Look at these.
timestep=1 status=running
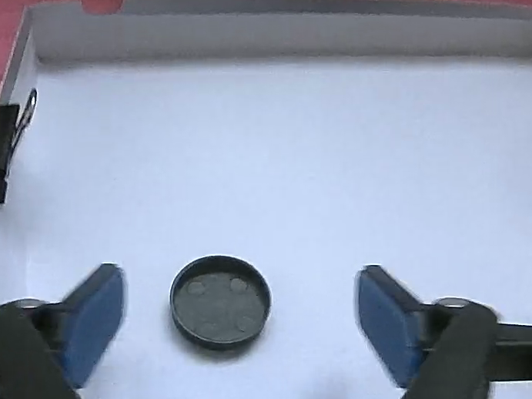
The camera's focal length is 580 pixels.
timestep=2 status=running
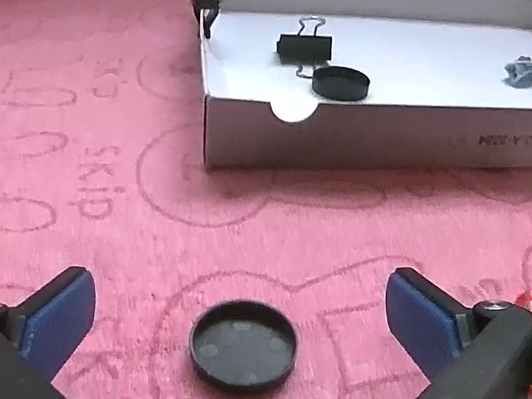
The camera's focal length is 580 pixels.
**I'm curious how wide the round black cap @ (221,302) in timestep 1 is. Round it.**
approx. 3 cm

